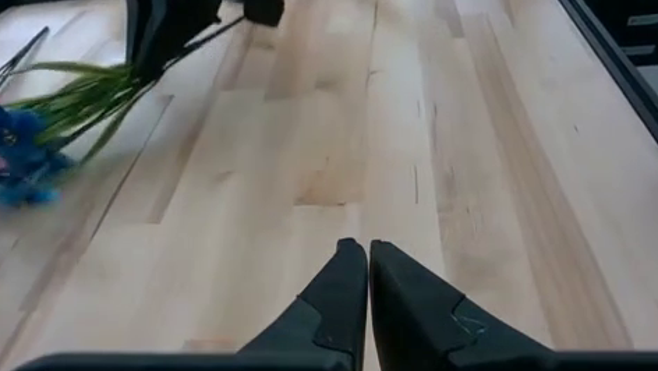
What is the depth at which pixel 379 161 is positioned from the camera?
0.310 metres

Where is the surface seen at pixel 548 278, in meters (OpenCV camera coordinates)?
(0.112, 0.047, 0.231)

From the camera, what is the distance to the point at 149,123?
0.380 m

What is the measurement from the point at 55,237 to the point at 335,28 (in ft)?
1.038

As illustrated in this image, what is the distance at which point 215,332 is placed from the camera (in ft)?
0.766

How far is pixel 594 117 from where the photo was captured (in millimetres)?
313

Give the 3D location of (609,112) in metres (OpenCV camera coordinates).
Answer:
(0.197, -0.051, 0.315)

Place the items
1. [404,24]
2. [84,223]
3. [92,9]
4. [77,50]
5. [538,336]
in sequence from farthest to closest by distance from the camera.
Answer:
[92,9]
[77,50]
[404,24]
[84,223]
[538,336]

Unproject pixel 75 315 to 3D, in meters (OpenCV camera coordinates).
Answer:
(-0.142, 0.073, 0.252)

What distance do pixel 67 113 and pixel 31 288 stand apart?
0.441ft

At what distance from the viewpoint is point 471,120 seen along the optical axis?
0.328 m

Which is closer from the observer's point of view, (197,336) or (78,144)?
(197,336)

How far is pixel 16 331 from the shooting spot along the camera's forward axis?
24.9 cm

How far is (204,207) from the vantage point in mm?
301

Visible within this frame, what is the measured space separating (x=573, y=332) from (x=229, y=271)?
0.588 feet

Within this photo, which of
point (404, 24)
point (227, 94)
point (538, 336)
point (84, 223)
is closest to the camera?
point (538, 336)

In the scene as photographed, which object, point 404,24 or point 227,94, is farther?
point 404,24

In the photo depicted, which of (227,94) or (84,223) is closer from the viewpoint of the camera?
(84,223)

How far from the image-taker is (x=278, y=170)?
0.317m

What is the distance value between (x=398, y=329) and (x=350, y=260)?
0.77 inches

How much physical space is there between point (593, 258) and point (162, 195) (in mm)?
268

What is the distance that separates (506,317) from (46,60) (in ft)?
1.750

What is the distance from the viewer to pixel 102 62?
479mm
